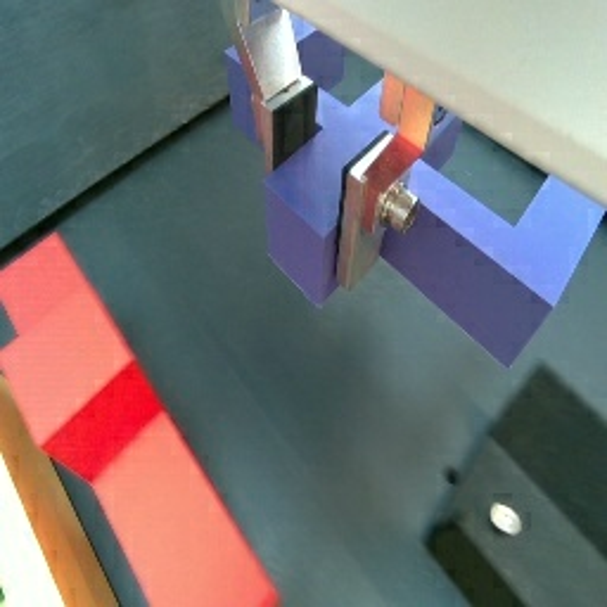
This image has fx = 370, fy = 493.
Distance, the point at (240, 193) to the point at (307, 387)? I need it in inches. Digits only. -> 5.0
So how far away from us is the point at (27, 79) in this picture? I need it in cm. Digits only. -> 24.1
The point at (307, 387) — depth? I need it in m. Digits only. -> 0.218
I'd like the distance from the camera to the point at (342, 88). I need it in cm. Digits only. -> 33.3
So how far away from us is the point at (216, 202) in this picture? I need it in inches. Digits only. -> 10.8
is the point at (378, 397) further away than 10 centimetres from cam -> yes
